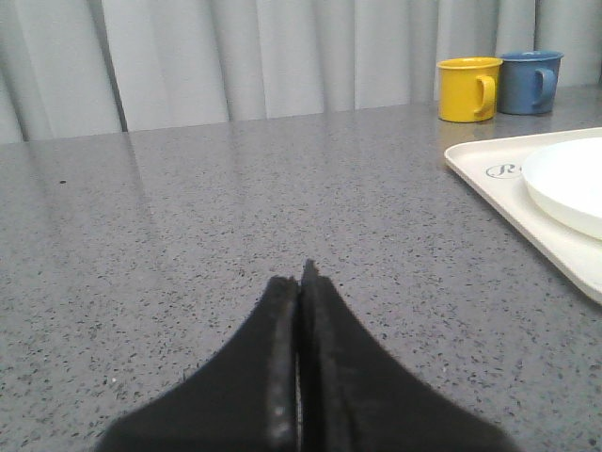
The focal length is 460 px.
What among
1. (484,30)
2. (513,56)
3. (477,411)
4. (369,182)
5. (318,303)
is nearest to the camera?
(318,303)

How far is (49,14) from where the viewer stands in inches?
24.74

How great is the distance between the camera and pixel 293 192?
41.7 centimetres

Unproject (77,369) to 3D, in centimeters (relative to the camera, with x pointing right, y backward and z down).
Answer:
(-11.1, -23.0, 8.1)

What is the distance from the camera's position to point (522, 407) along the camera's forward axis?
186 millimetres

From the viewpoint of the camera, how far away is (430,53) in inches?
27.19

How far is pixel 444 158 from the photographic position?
18.23 inches

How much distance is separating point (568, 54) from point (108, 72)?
678 millimetres

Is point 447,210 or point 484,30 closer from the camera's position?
point 447,210

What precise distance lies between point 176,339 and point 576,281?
0.211m

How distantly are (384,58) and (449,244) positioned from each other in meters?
0.441

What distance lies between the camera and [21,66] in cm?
66.0

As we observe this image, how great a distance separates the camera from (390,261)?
29.5 cm

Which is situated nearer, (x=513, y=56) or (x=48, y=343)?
(x=48, y=343)

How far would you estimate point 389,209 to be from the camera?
365mm

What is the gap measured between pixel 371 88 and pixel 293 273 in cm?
46.9

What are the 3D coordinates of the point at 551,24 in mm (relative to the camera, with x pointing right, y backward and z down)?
(364, -678, -262)

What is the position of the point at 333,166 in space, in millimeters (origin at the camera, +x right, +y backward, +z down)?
(33, -474, -40)

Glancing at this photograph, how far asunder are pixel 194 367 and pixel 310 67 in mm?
536

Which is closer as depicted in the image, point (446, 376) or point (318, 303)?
point (318, 303)

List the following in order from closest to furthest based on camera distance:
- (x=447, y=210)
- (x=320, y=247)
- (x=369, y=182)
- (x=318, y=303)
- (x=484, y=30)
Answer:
(x=318, y=303)
(x=320, y=247)
(x=447, y=210)
(x=369, y=182)
(x=484, y=30)

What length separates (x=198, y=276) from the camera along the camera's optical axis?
300 millimetres

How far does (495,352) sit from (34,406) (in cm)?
21.1
